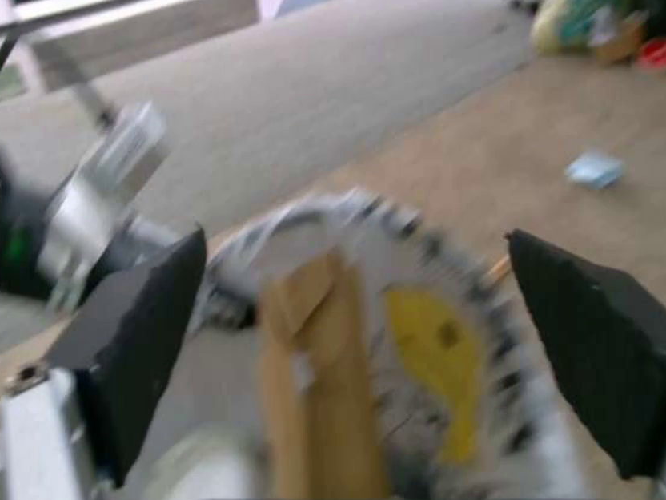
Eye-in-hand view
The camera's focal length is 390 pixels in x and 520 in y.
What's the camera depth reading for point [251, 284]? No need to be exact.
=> The depth is 27 centimetres.
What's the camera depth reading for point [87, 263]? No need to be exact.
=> The depth is 21 centimetres.
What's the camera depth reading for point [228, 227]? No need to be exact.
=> The depth is 96 centimetres.
